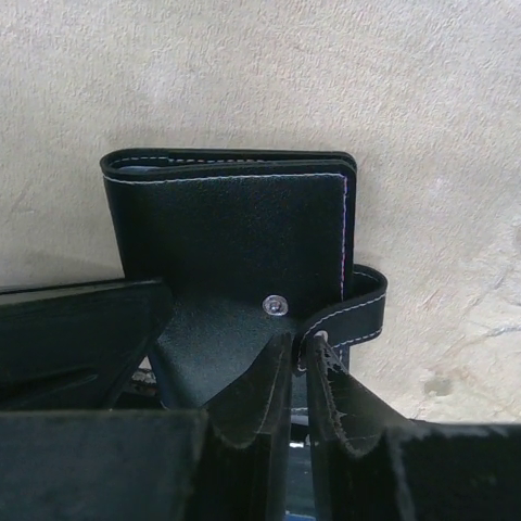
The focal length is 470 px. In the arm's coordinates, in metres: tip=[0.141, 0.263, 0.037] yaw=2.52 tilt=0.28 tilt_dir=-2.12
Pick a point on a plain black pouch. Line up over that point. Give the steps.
Plain black pouch: at (234, 217)
Spot straight below the gripper: (301, 314)
Gap right in the picture: about -0.020 m
Gap up in the picture: about 0.036 m
Picture right, in the arm's axes = (cos(yaw), sin(yaw)) = (cos(2.52), sin(2.52)) = (-0.813, 0.582)
Picture up, in the arm's axes = (-sin(yaw), cos(yaw)) = (-0.582, -0.813)
Move = gap right * picture right + gap up * picture up = -0.020 * (-0.813, 0.582) + 0.036 * (-0.582, -0.813) = (-0.005, -0.041) m
New position = tip + move = (0.141, 0.263) + (-0.005, -0.041) = (0.136, 0.222) m
Distance to move = sqrt((-0.005)^2 + (-0.041)^2) = 0.041 m
Lined up before the move (within 0.02 m)? 0.041 >= 0.02, so no
